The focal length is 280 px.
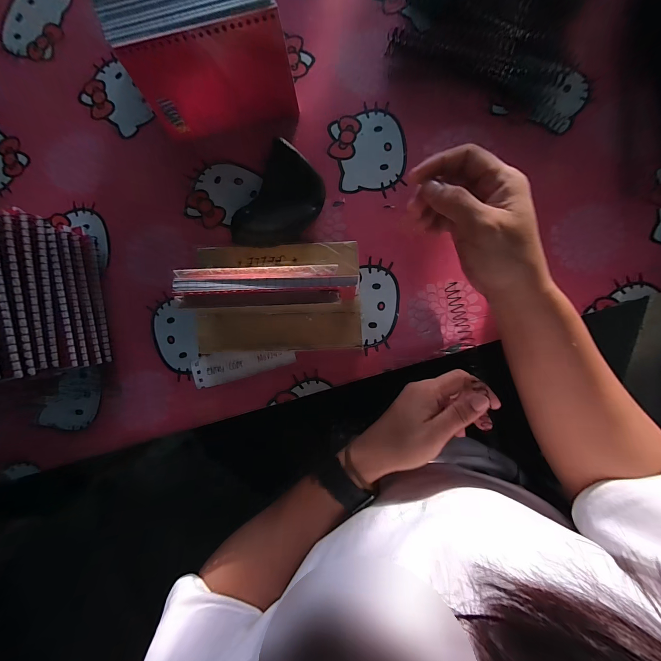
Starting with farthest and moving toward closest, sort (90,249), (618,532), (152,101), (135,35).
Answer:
(90,249)
(152,101)
(135,35)
(618,532)

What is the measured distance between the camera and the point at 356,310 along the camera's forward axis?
0.28 meters

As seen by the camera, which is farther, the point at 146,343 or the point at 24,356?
the point at 146,343

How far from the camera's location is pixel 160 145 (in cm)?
29.9

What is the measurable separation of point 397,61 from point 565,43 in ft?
0.50

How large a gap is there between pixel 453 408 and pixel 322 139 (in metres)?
0.28

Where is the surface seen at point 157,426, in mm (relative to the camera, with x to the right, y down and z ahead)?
(-179, 100, 294)

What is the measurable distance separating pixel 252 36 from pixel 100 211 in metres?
0.22

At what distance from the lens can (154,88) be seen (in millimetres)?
249

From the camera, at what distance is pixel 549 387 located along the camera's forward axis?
0.778 feet

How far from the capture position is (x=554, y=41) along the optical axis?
26.6cm

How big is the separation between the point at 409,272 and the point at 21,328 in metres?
0.33

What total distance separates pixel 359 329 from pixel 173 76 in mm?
272

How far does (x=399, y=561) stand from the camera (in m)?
0.19

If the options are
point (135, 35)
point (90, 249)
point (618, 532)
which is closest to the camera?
point (618, 532)

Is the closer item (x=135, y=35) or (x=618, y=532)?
(x=618, y=532)

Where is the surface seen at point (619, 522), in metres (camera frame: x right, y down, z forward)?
(0.205, 0.136, 0.202)

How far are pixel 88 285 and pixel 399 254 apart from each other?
309 mm

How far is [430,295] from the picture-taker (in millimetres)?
281

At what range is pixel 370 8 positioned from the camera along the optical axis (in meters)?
0.28

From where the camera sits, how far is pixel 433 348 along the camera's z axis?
28.0 cm

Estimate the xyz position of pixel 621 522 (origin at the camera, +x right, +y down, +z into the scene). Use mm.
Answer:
(205, 135, 200)
